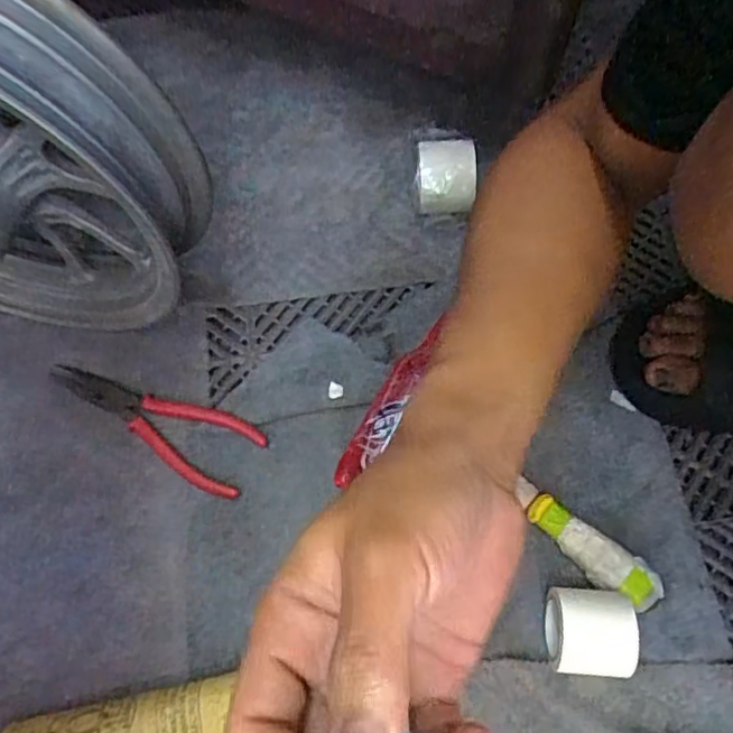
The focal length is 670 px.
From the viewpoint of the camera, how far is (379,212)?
64.1cm

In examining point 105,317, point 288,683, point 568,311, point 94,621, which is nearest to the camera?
point 288,683

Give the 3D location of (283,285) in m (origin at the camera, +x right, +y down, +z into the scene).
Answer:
(-0.076, -0.074, 0.610)

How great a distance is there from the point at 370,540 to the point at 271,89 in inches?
24.72

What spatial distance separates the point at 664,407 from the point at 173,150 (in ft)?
1.406

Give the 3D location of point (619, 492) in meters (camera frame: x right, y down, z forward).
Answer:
(0.200, 0.100, 0.529)

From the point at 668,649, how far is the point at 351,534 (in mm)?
382

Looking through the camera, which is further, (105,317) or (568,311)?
(105,317)

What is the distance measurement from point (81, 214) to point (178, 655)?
334mm

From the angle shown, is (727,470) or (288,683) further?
(727,470)

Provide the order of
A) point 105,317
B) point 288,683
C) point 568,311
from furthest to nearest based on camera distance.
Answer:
point 105,317 > point 568,311 > point 288,683

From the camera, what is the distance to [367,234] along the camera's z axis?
2.071 feet

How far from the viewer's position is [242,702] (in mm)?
197

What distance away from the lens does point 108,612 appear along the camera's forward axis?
49.8cm

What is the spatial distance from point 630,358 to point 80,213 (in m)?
0.451

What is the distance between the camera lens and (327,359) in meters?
0.564

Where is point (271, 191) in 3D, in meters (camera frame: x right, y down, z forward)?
(-0.094, -0.174, 0.663)

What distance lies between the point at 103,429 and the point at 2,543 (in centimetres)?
11.2

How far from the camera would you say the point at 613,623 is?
0.454m

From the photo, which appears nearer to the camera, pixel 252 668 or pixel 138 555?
pixel 252 668

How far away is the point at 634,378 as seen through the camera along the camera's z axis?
0.554 m

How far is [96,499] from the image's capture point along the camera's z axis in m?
0.531

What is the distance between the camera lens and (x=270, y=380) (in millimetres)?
561
